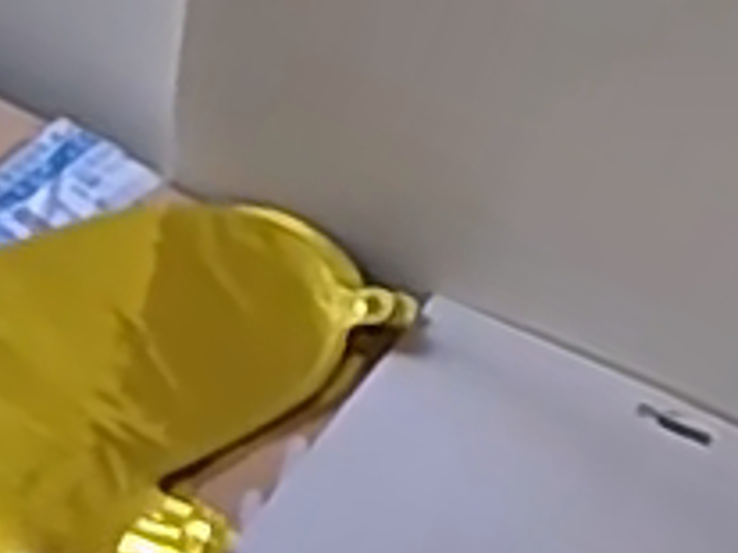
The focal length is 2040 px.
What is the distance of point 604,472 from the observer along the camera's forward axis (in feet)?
2.298

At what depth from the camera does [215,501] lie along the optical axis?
66.0 centimetres

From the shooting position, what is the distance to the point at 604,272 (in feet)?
2.421

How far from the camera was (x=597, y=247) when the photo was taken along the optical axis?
73.8 cm

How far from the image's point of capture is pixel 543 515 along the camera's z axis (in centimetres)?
68.3

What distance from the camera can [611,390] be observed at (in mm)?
730

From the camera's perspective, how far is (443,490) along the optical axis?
681mm

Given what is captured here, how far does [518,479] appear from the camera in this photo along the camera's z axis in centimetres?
69.3

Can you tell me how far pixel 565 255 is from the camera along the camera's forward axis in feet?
2.431
